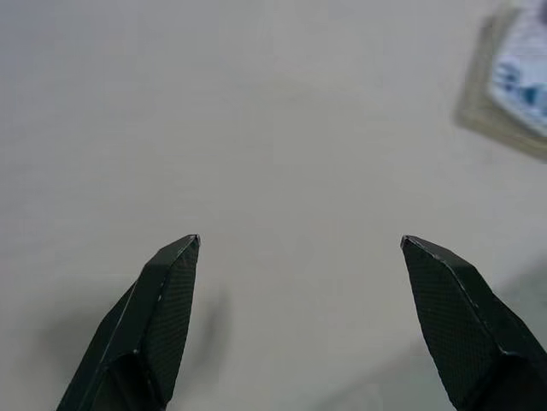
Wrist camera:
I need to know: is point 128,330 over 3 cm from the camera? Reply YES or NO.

YES

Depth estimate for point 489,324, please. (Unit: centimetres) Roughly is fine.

roughly 7 cm

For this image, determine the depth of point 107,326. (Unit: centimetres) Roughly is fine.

roughly 7 cm

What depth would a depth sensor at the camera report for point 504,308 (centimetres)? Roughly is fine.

roughly 7 cm

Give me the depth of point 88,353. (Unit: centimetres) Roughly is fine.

roughly 6 cm

